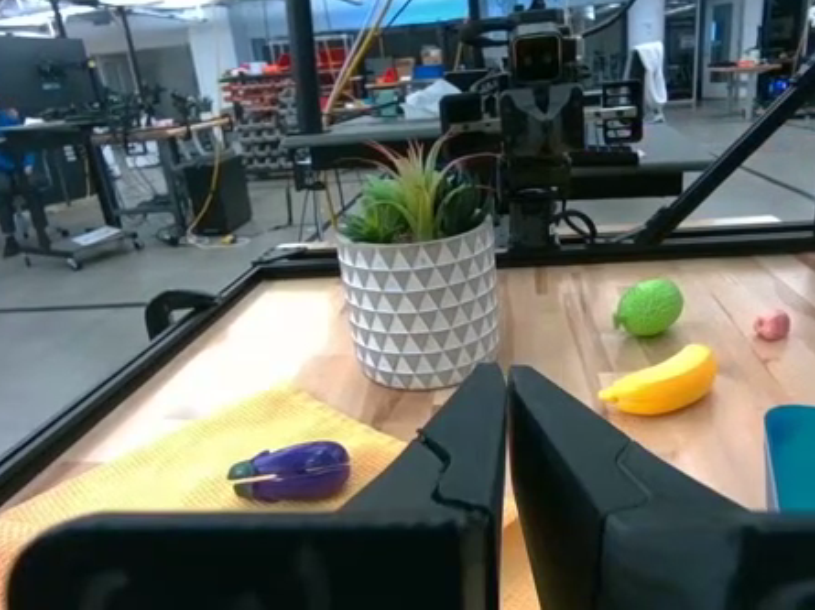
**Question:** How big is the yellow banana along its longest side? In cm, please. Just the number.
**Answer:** 6.8

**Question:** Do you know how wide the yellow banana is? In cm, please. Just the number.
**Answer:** 2.8

